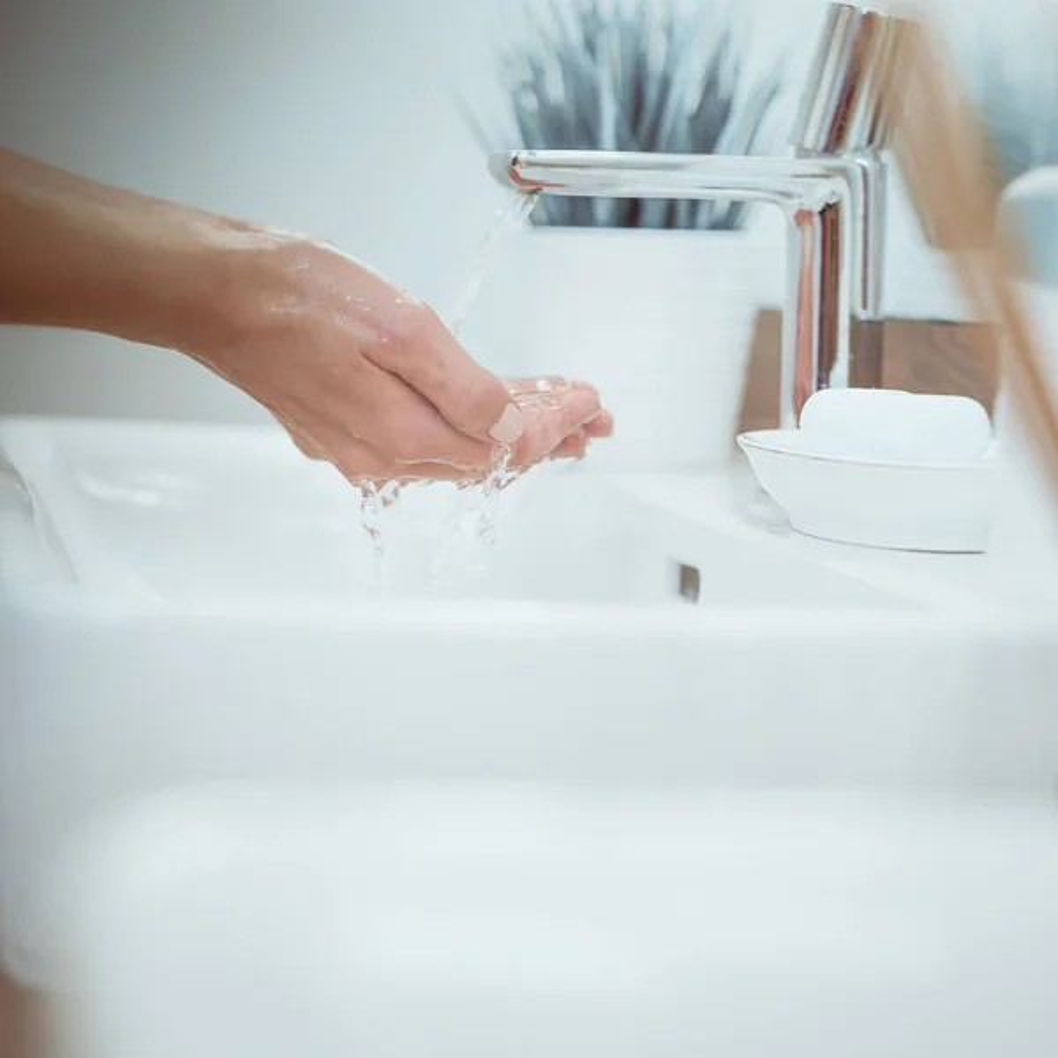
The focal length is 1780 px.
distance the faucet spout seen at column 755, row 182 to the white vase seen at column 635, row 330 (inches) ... 7.1
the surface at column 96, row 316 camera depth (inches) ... 25.1
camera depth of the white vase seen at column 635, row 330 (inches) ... 39.1
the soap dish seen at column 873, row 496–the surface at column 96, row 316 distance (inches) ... 12.6
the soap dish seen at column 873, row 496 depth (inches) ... 29.1
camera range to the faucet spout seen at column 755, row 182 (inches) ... 32.5
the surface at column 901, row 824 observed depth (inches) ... 23.6
